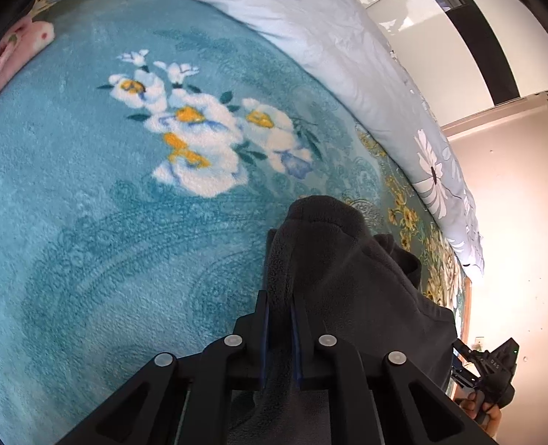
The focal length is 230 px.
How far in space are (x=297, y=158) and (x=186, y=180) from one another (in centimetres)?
12.0

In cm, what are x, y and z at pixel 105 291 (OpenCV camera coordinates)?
(-10.6, 4.1, 10.7)

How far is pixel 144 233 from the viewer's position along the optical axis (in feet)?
0.44

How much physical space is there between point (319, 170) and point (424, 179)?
31.4 centimetres

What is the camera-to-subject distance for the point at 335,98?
322 mm

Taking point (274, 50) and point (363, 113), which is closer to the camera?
point (274, 50)

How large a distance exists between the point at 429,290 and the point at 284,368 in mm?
427

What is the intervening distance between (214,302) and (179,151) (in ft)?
0.39

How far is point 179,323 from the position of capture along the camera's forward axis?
0.13 metres

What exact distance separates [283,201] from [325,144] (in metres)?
0.11

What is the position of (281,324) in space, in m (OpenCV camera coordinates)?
(0.004, 0.052, 0.107)

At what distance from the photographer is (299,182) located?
0.732 feet

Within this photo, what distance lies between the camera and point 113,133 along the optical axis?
5.16 inches

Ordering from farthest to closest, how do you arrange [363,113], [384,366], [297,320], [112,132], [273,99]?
[363,113], [273,99], [112,132], [297,320], [384,366]

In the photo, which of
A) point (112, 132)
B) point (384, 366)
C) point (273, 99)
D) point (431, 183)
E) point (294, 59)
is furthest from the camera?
point (431, 183)

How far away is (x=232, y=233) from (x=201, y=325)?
0.237ft

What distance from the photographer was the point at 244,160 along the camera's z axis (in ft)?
0.63

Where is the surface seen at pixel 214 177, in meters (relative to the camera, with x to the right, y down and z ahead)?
(-0.047, -0.036, 0.173)

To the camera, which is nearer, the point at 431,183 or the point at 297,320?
the point at 297,320

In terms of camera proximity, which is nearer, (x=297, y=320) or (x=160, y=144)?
(x=297, y=320)

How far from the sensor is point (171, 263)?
0.14 metres

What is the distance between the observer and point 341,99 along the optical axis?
31.7 centimetres

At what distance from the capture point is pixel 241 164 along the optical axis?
7.48 inches
